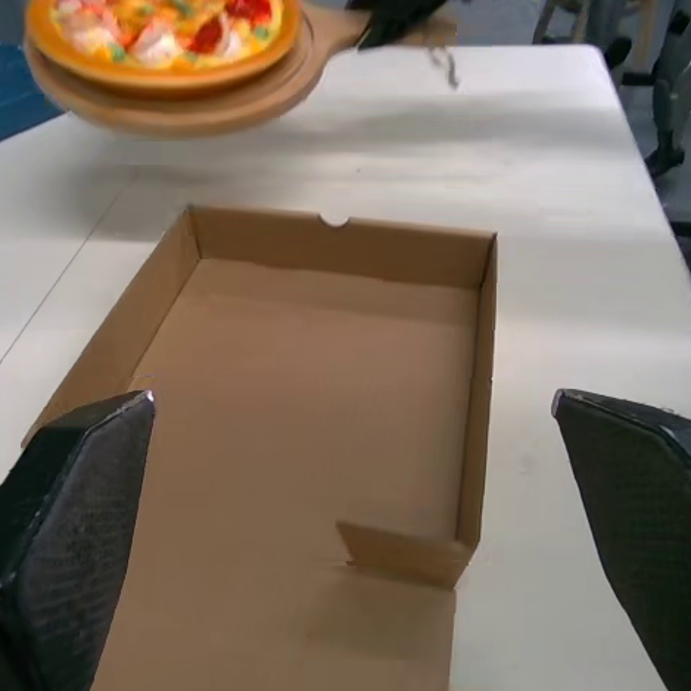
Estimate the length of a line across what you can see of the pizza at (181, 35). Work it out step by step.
True span ≈ 12.7 cm
Edges: (62, 35), (276, 35)
Span in the image = 276 − 62 = 214 px
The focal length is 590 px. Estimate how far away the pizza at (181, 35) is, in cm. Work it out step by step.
Depth = focal length × true span / span in the image = 590 × 12.7 / 214 = 35.0 cm
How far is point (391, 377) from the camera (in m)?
0.31
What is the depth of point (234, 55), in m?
0.35
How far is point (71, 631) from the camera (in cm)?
6.5
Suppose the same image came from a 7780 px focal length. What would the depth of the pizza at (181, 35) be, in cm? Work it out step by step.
Depth = focal length × true span / span in the image = 7780 × 12.7 / 214 = 461.7 cm
